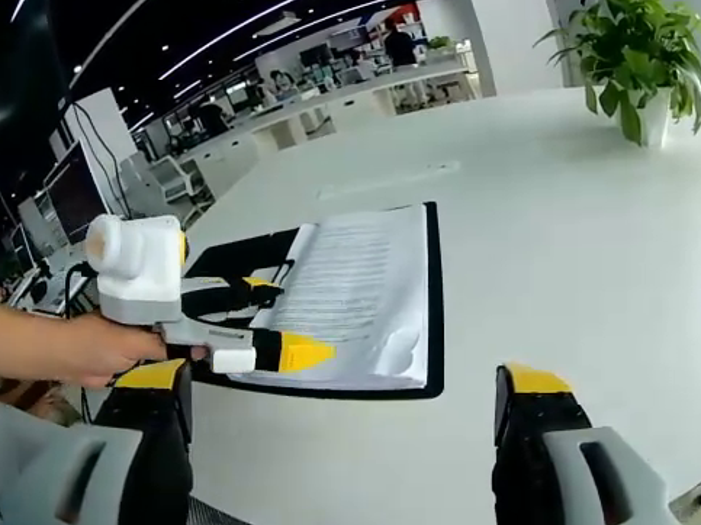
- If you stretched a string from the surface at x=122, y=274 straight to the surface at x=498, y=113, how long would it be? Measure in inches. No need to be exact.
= 37
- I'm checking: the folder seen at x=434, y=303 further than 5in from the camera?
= yes
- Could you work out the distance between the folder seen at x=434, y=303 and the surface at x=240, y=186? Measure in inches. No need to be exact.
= 34
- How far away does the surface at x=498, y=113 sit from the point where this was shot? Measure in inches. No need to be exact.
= 29
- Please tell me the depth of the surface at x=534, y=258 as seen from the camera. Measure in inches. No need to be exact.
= 12
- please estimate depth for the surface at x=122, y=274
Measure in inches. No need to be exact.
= 6
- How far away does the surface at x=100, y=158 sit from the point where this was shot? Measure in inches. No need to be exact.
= 120
